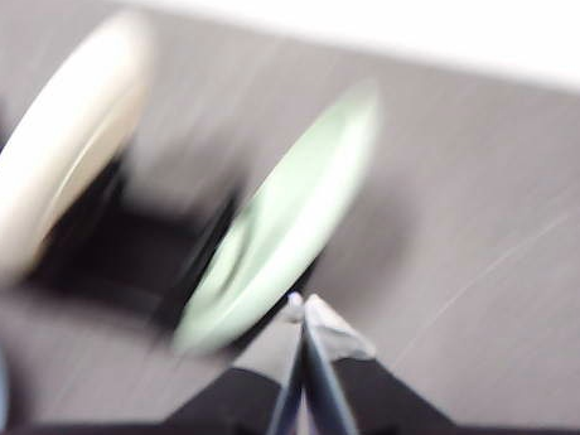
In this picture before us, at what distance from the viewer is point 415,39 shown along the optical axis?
766 millimetres

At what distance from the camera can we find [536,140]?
0.649 metres

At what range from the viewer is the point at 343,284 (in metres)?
0.484

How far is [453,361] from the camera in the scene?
436 mm

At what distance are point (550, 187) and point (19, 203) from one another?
50.3cm

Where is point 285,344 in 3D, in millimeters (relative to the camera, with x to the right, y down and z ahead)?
(-1, 24, 106)

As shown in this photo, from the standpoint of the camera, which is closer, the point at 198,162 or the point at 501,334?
the point at 501,334

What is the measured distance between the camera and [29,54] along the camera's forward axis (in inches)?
27.74

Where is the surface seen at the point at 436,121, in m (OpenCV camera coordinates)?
(0.173, -0.113, 0.663)

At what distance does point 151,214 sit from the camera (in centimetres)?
51.4

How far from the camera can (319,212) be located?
30.8 cm

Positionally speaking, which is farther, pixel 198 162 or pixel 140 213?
pixel 198 162

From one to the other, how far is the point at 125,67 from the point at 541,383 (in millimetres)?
376

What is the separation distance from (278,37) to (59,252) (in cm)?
47.2

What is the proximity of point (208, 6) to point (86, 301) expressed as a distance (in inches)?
20.93

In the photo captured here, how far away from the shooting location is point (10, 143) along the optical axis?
323 millimetres

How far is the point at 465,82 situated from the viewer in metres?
0.726

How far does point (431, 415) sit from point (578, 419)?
391mm

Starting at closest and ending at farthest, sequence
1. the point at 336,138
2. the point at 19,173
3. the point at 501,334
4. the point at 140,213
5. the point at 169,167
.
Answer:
the point at 19,173 < the point at 336,138 < the point at 501,334 < the point at 140,213 < the point at 169,167

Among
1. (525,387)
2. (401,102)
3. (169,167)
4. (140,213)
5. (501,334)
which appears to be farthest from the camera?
(401,102)

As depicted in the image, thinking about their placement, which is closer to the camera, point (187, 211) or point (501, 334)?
point (501, 334)

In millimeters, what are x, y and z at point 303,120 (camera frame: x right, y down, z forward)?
(15, -112, 651)

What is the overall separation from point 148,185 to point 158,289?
135mm
